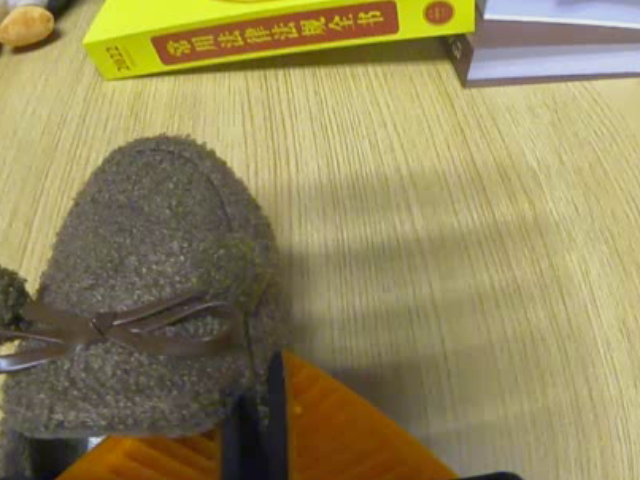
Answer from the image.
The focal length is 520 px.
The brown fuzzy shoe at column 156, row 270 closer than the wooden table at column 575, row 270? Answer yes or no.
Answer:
yes
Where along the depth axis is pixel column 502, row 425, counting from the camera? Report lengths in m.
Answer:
Depth: 0.210 m.
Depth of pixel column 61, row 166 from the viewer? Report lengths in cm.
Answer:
Roughly 29.7 cm.
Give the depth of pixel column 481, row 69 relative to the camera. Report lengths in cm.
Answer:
I'd estimate 30.5 cm.
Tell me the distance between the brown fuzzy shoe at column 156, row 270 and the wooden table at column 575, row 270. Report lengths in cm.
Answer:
Looks like 20.5 cm.
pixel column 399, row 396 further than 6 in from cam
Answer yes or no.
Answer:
yes
